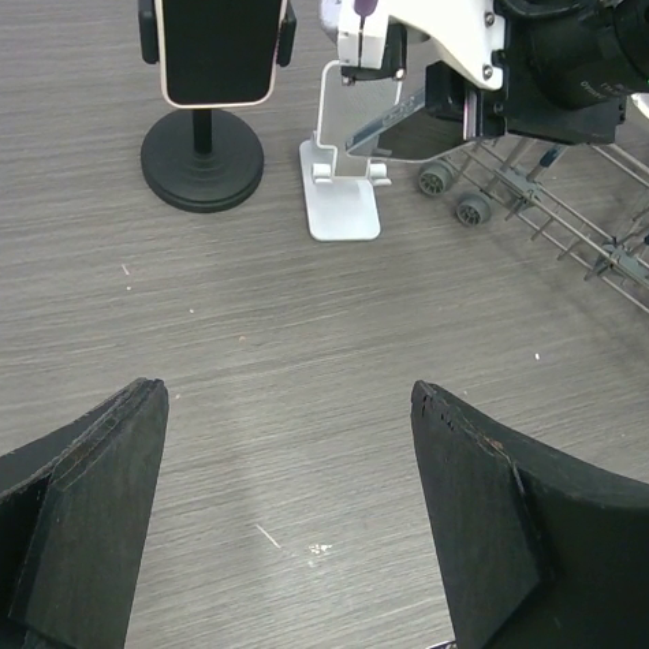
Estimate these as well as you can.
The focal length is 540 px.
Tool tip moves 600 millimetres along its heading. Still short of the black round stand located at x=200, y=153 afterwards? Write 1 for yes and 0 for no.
0
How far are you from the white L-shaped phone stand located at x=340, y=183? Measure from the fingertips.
391 millimetres.
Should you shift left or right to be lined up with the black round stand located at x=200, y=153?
I'd say left.
